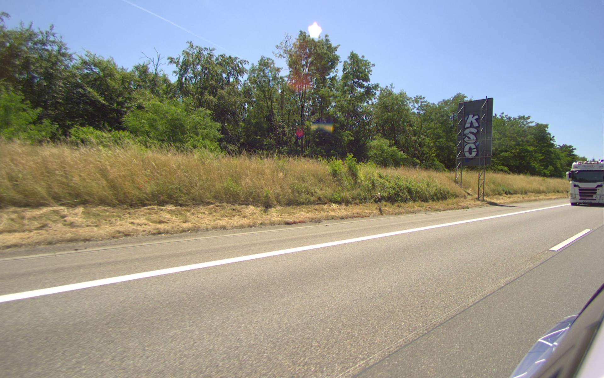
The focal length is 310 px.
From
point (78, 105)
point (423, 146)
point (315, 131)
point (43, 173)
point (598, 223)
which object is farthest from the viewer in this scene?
point (423, 146)

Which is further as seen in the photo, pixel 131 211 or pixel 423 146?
pixel 423 146

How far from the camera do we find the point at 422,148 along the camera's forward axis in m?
57.6

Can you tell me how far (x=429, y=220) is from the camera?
13790 millimetres

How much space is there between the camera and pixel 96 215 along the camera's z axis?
9.37 meters

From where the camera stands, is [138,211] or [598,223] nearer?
[138,211]

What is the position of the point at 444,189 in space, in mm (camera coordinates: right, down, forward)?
(11046, 319, 23620)

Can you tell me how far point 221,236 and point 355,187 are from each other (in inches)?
435

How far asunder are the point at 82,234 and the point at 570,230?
15023 millimetres

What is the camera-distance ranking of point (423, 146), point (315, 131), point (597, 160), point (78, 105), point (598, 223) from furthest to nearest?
1. point (423, 146)
2. point (315, 131)
3. point (78, 105)
4. point (597, 160)
5. point (598, 223)

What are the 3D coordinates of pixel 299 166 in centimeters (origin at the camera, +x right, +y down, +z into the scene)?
(6, -101, 1754)

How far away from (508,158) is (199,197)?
64.4 metres

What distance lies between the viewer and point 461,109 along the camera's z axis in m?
30.0

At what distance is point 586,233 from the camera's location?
32.3ft

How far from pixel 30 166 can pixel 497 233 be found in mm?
14401

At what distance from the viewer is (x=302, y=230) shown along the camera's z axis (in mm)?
10448

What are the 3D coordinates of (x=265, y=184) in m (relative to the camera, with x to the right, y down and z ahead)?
(-1.51, -0.05, 14.58)

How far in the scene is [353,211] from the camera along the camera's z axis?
15.2 meters

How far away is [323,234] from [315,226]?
70.2 inches

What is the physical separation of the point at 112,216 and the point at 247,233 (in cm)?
411

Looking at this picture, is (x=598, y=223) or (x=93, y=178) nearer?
(x=93, y=178)

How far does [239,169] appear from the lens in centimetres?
1469

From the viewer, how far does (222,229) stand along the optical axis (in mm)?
10001
